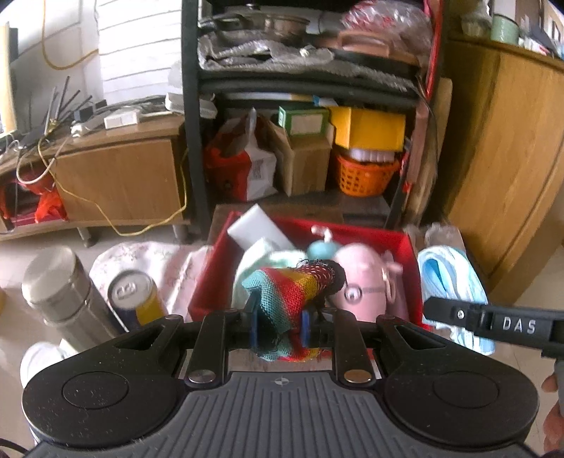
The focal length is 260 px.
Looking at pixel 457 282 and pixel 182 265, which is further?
pixel 182 265

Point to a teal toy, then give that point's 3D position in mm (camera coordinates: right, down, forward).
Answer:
(323, 248), at (53, 14, 336)

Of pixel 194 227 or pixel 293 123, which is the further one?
pixel 194 227

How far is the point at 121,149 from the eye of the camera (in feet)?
1.75

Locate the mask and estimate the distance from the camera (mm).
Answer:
(455,282), 156 mm

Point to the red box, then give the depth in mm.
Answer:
(353, 229), 384 mm

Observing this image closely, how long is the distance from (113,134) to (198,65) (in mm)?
286

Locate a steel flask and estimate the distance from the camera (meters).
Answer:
(63, 296), 0.142 meters

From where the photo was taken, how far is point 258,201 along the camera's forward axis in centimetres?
74.3

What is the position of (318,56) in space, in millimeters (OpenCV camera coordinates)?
(72, -349, 416)

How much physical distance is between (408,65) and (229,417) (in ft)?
2.18

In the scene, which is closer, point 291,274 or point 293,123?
point 291,274

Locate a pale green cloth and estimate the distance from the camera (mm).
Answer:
(254,261), 304 mm

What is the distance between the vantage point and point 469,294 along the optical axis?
0.483 ft

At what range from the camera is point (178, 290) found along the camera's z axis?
14.23 inches

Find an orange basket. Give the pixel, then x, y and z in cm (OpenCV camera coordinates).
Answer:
(367, 173), at (25.6, -19.4, 74.4)

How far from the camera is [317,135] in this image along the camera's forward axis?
2.335 feet

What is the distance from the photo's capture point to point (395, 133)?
2.083 ft

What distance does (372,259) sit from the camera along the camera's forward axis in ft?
0.90

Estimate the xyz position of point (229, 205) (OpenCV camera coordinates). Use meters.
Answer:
(-0.110, -0.070, 0.549)

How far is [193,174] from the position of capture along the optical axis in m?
0.60

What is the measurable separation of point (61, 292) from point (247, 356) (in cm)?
22.5

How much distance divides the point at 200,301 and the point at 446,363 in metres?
0.27
